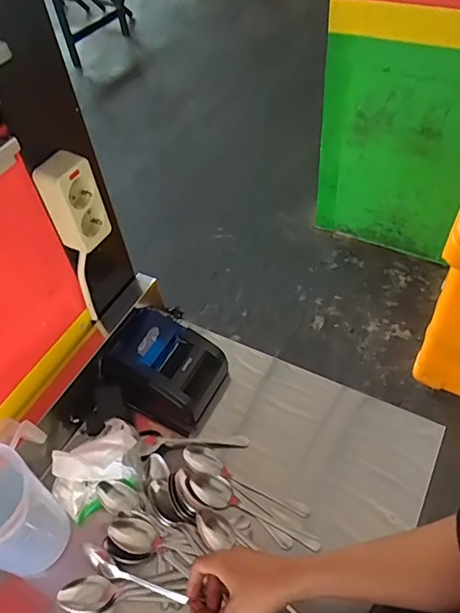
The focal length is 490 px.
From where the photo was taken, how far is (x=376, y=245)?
2.131 m

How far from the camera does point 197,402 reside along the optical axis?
0.702 metres

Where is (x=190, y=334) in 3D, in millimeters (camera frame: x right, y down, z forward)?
(-59, 41, 731)

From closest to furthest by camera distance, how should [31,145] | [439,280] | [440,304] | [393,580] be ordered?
[393,580] < [31,145] < [440,304] < [439,280]

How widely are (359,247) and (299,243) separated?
266 mm

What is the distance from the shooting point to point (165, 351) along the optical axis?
2.376 ft

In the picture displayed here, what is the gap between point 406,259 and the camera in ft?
6.881

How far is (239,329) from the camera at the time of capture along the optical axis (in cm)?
187.8

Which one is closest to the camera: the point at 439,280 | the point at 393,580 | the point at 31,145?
the point at 393,580

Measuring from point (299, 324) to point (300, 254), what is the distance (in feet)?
1.221

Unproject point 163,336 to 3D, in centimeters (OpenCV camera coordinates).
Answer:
(-9.8, 4.5, 72.8)

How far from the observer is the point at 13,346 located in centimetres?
62.1

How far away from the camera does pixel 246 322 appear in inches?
74.24

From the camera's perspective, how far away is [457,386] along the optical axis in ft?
5.256

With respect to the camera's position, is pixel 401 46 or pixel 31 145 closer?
pixel 31 145

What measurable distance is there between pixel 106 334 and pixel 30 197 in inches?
10.47

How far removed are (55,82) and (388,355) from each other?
150.7 cm

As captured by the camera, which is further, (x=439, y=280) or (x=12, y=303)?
(x=439, y=280)

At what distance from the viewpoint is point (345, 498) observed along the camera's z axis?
2.403 ft

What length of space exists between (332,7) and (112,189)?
1538 mm

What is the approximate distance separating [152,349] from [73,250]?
18.1 centimetres

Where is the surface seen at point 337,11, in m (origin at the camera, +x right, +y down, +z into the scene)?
(0.333, -0.911, 1.509)

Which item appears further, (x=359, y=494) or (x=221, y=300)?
(x=221, y=300)
